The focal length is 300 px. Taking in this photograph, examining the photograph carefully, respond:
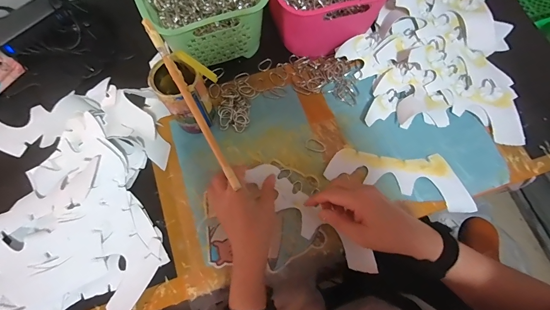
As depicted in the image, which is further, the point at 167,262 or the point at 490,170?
the point at 490,170

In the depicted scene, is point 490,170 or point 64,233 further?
point 490,170

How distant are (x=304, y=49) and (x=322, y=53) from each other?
35 millimetres

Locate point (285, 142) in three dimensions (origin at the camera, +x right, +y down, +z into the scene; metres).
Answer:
(0.017, -0.020, 0.481)

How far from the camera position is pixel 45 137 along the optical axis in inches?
18.28

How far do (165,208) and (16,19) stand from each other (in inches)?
18.08

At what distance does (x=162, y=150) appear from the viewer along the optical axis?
0.476m

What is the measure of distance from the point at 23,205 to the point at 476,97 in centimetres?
73.1

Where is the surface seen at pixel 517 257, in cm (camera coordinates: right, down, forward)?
(92.2, 38.8, 112.2)

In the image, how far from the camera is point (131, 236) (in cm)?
42.6

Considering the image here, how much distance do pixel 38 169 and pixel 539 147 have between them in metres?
0.807

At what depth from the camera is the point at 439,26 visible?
0.508m

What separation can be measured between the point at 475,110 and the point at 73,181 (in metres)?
0.642

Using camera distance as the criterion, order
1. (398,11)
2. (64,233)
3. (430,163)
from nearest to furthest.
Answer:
(64,233) < (430,163) < (398,11)

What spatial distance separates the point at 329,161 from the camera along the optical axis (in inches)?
18.56

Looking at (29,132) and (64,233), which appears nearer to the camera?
(64,233)

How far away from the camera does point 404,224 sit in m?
0.352

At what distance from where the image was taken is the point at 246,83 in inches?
20.37

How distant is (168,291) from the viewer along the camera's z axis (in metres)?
0.414

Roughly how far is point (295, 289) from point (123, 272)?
0.950 ft

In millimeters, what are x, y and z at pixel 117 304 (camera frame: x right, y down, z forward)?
(-217, 206, 408)

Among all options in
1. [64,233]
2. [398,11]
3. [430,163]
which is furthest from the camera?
[398,11]

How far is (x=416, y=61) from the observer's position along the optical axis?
483mm
